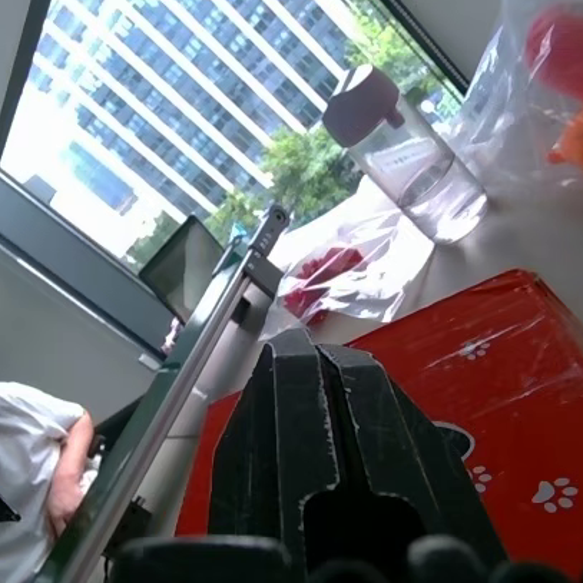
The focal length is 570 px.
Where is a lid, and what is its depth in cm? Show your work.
Location: (364, 98)
Edge pixels: (329, 132), (386, 76)
Span in pixels = sqrt((386 - 329)^2 + (132 - 76)^2) = 80 px
True span: about 5.9 cm
Distance from the camera = focal length * true span / span in pixels = 570 * 5.9 / 80 = 42.0 cm
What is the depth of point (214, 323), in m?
0.72
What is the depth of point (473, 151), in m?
0.50
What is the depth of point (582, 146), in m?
0.36
